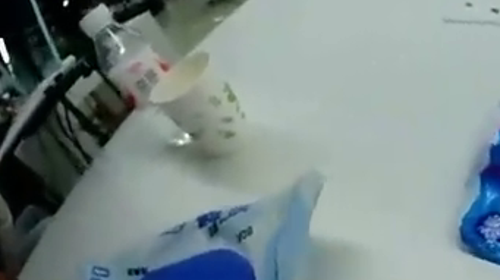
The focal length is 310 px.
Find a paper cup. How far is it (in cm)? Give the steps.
Pixel: (200, 101)
Edges: (184, 129), (227, 82)
Apparent span = √((227 - 184)² + (129 - 82)²) = 64 px
True span ≈ 5.4 cm
Depth = focal length × true span / apparent span = 310 × 5.4 / 64 = 26.2 cm
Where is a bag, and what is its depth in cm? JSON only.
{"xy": [236, 254], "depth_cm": 15.9}
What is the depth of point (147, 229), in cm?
27.5
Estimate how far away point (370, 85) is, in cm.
26.3
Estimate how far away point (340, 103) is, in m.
0.265
